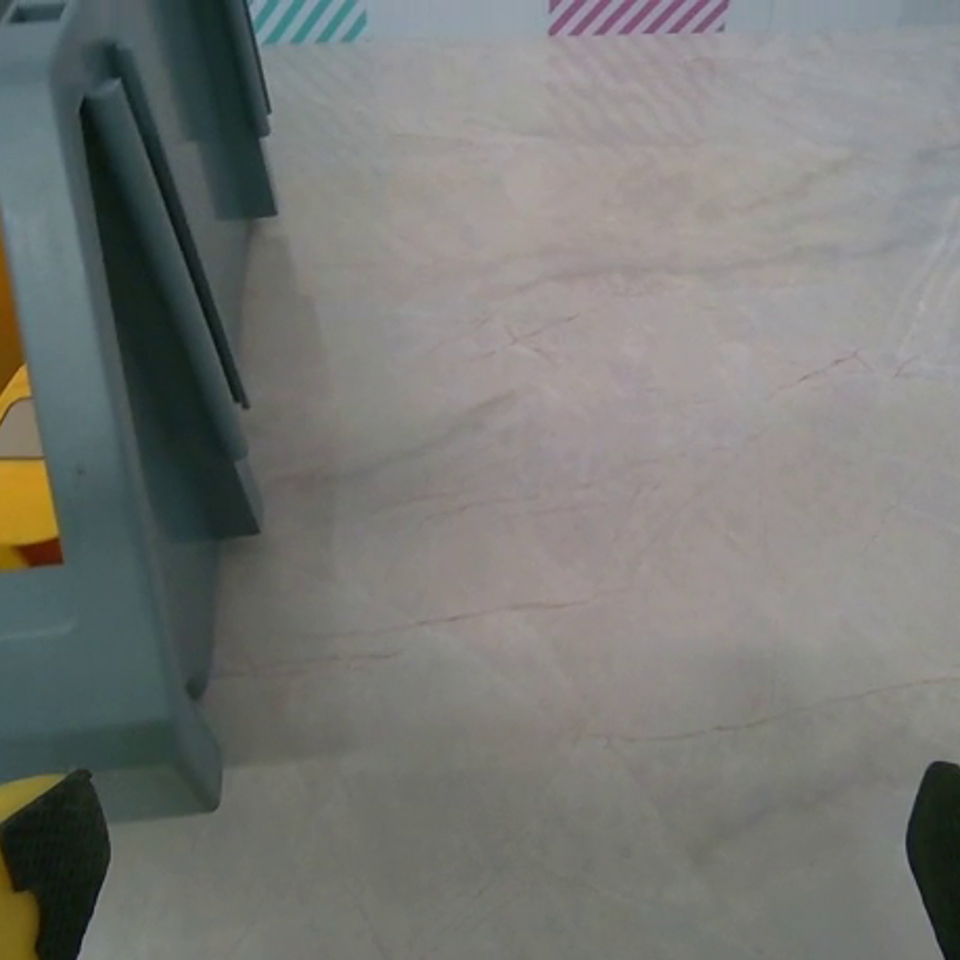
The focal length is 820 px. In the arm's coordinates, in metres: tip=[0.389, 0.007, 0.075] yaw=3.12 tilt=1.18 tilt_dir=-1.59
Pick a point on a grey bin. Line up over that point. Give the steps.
Grey bin: pixel (116, 113)
Where the gripper would land: (505, 952)
Offset right in the picture: about -0.055 m
Offset up in the picture: about 0.082 m
Picture right, in the arm's axes = (cos(yaw), sin(yaw)) = (cos(3.12), sin(3.12)) = (-1.000, 0.022)
Picture up, in the arm's axes = (-sin(yaw), cos(yaw)) = (-0.022, -1.000)
Move = offset right * picture right + offset up * picture up = -0.055 * (-1.000, 0.022) + 0.082 * (-0.022, -1.000) = (0.053, -0.083) m
New position = tip + move = (0.389, 0.007) + (0.053, -0.083) = (0.442, -0.076) m
Distance to move = sqrt(0.053^2 + (-0.083)^2) = 0.098 m
Lined up to begin with (within 0.02 m)? 0.098 >= 0.02, so no
